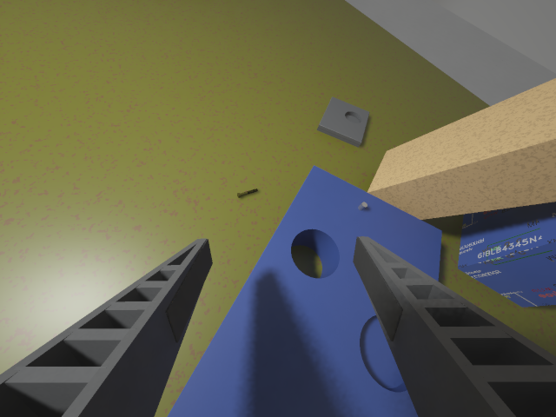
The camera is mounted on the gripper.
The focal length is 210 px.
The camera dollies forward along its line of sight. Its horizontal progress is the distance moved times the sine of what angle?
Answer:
roughly 31°
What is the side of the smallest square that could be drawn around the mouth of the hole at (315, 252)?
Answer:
roughly 34 millimeters
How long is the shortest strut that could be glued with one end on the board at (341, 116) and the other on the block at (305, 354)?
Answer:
roughly 90 millimeters
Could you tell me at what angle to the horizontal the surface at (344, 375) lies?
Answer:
roughly 0°
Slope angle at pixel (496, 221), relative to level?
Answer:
roughly 90°
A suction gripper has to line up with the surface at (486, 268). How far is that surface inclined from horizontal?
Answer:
roughly 90°
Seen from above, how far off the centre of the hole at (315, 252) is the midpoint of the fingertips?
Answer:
roughly 35 millimeters
